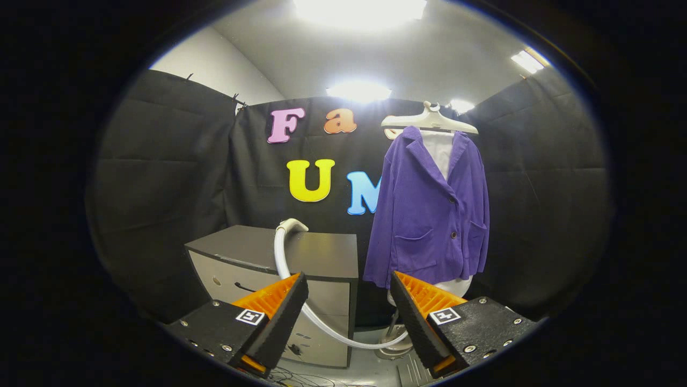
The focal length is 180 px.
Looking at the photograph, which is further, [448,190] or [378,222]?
[378,222]

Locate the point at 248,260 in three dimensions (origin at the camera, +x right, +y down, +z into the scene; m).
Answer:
(-0.268, 0.183, 0.389)

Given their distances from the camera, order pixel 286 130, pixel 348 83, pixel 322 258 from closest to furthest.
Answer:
1. pixel 322 258
2. pixel 286 130
3. pixel 348 83

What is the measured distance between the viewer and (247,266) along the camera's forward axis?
373 millimetres

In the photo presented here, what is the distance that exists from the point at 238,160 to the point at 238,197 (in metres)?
0.285

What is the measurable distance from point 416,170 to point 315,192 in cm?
76.0

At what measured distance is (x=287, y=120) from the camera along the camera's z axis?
3.664ft

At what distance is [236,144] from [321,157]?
2.033 ft

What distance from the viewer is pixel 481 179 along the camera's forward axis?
493mm

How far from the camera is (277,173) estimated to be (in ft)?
3.590

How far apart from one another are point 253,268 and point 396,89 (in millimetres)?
3386

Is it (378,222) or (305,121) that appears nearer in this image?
(378,222)

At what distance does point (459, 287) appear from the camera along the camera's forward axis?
0.482 metres

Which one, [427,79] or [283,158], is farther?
[427,79]

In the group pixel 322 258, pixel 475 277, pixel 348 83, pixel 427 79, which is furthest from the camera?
pixel 348 83

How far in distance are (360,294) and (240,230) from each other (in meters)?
0.914

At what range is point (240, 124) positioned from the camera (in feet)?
3.256

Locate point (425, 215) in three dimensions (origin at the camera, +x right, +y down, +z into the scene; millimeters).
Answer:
(243, 53, 516)

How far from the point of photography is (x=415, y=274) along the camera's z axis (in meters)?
0.501

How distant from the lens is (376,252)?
0.572m

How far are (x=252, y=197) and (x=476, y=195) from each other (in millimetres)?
1193

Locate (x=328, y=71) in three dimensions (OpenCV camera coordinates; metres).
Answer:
(-0.322, -2.364, 2.074)

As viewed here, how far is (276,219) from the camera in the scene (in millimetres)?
1080
